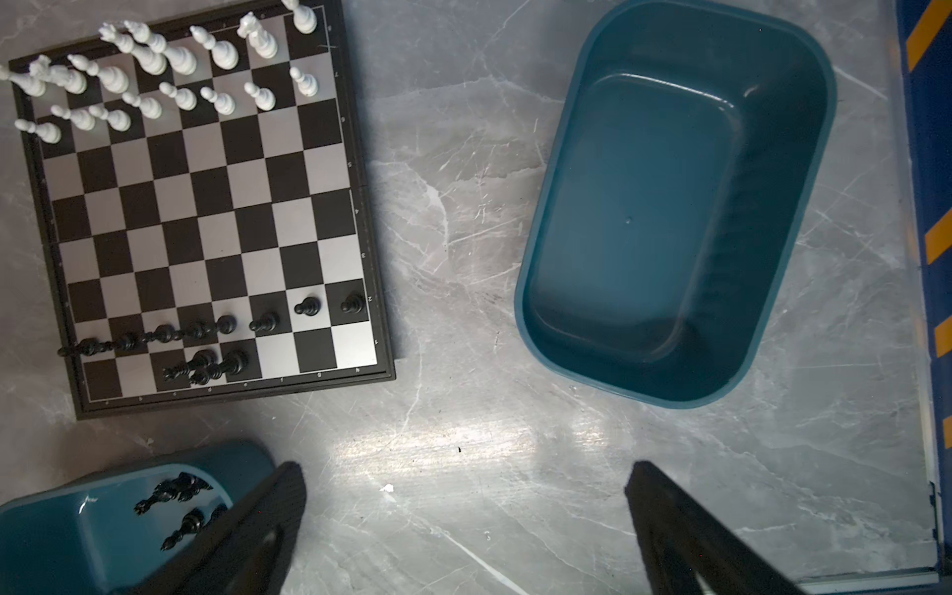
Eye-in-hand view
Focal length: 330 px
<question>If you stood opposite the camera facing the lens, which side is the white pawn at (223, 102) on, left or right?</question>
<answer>Right.</answer>
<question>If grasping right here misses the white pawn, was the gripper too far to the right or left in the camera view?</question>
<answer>Right.</answer>
